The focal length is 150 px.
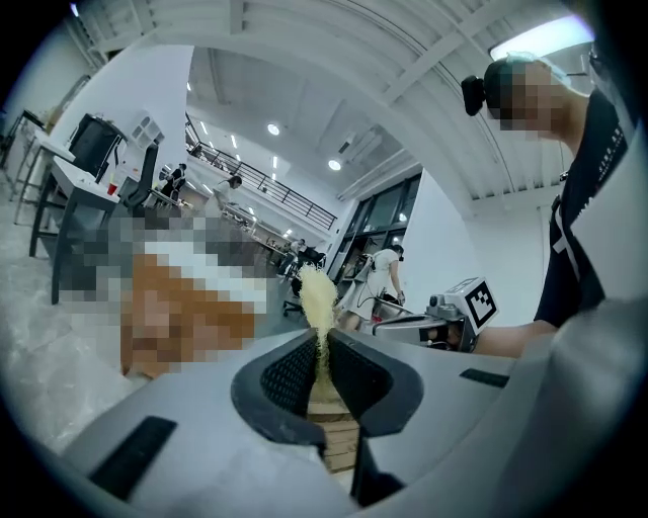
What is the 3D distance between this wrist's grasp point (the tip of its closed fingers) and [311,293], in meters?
0.030

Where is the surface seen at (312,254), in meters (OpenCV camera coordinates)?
(-0.172, -0.036, 2.676)

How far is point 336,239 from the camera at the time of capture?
6.304 m

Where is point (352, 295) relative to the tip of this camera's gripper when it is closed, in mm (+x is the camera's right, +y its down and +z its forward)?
(366, 429, 1696)

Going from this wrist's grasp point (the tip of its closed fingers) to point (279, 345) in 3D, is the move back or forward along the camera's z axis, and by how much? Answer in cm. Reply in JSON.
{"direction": "back", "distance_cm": 3.3}

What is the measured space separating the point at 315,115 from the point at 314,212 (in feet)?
12.768

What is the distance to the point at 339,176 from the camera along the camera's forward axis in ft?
19.943

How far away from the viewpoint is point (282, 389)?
0.062 meters

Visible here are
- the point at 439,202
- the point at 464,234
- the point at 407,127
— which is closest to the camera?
the point at 407,127

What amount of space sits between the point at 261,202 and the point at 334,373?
22.811ft

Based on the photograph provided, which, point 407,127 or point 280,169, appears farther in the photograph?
point 280,169

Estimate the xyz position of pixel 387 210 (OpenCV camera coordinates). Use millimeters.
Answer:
(2063, -1447, 4516)

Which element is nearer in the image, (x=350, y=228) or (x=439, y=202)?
(x=439, y=202)

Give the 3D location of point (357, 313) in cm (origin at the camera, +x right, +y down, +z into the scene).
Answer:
(43.1, 68.4, 174.9)

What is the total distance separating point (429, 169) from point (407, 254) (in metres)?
1.585

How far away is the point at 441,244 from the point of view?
2.113 metres

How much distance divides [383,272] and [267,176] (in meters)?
6.264

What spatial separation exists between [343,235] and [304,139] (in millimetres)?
4104

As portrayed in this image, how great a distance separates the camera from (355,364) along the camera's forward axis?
0.072 meters

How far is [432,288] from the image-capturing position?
1.955m

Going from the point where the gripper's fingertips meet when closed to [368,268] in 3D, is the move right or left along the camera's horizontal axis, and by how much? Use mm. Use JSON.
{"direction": "right", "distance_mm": 583}

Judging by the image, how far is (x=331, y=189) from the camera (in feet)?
22.320

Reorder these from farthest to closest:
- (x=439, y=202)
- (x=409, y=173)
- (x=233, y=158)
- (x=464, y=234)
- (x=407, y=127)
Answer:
(x=233, y=158) → (x=409, y=173) → (x=439, y=202) → (x=464, y=234) → (x=407, y=127)

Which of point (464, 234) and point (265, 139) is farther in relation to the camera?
point (265, 139)

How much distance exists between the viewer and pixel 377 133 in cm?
367.7

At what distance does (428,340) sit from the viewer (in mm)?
169

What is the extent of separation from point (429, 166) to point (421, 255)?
147.2cm
